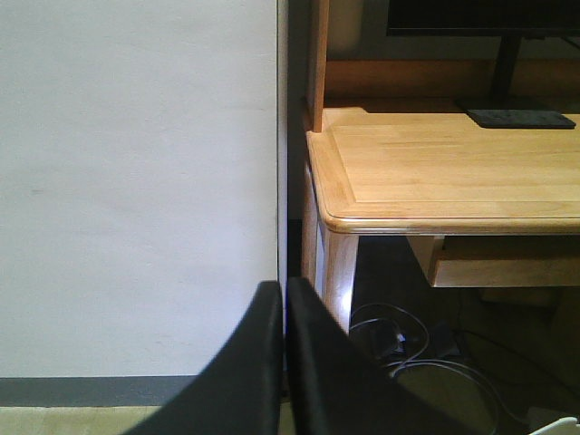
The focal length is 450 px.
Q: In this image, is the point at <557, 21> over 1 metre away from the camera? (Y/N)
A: N
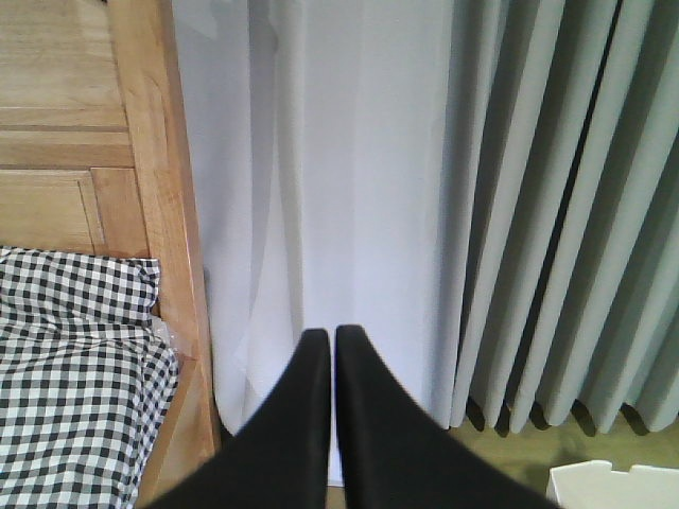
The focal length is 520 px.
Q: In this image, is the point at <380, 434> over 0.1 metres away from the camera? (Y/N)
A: N
